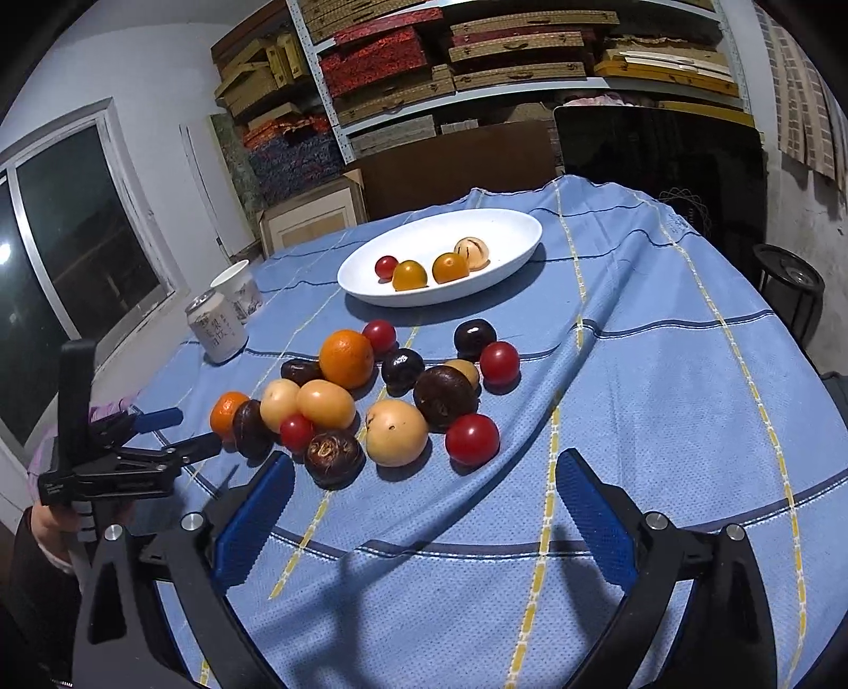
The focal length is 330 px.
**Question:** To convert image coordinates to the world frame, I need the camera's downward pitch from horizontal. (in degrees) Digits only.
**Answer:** 36

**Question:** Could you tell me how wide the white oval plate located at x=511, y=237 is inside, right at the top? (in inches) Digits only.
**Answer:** 9.5

